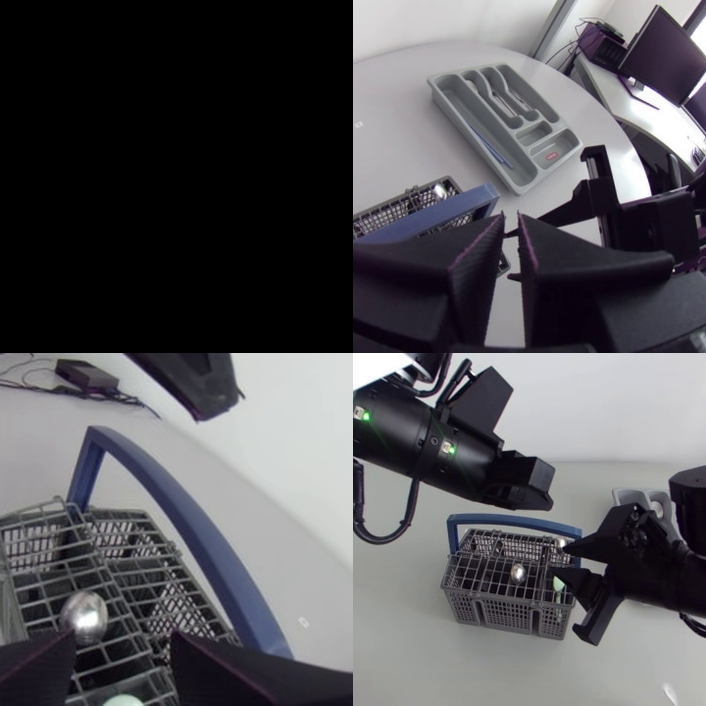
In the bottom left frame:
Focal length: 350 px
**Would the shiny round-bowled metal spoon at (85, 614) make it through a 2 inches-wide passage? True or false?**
True

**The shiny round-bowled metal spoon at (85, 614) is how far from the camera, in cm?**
Approximately 19.8 centimetres

